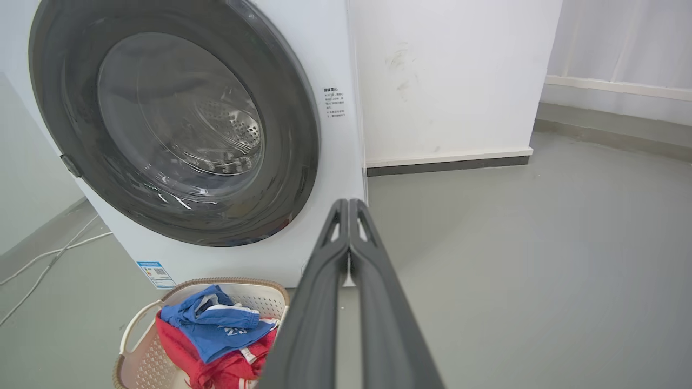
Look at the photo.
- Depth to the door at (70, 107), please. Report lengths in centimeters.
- 43 centimeters
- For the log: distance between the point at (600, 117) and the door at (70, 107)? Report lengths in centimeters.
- 191 centimeters
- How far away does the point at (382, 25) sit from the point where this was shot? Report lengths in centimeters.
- 85 centimeters
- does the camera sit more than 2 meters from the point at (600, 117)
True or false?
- false
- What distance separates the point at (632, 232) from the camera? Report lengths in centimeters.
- 73 centimeters
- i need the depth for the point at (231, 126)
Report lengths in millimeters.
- 501 millimeters
